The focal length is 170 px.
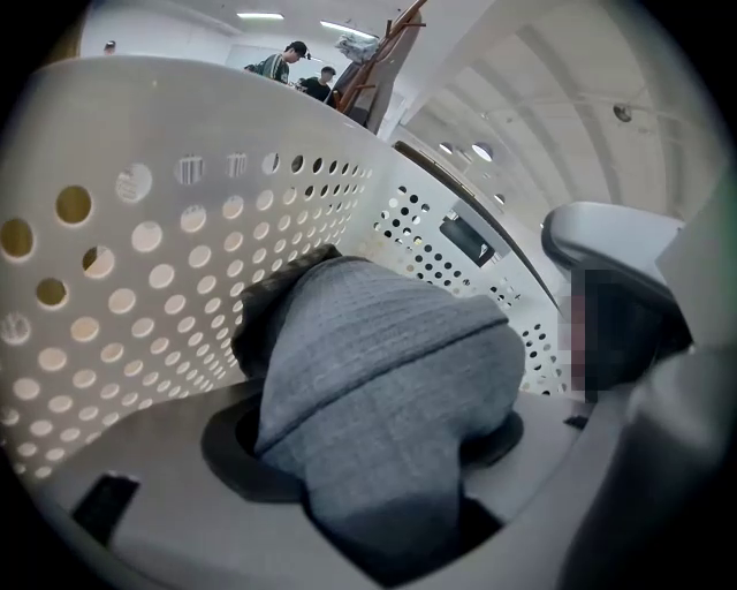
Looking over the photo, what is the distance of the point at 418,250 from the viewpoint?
0.187 metres

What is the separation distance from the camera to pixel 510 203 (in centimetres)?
440.9

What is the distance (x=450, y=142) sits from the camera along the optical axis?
398.2 cm

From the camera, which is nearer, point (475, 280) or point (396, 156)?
point (396, 156)

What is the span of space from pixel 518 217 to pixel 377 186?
23.125ft

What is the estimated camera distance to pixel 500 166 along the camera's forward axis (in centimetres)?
371.7

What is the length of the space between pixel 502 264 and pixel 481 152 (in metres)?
4.159

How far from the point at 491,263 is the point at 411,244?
9.1 cm

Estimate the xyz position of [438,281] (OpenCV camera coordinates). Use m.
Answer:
(0.082, -0.011, 0.193)

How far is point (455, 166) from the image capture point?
4543mm

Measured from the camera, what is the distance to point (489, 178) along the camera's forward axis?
13.867ft

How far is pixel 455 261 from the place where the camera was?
0.587ft

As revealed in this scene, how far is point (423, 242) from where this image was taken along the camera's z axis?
0.182 m

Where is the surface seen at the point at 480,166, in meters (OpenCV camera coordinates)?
(3.496, -3.855, 4.093)

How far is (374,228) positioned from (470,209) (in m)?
0.104

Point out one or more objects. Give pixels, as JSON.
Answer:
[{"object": "bundled grey ribbed garment", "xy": [381, 368]}, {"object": "basket wall", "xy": [149, 265]}]

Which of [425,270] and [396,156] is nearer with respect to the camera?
[396,156]
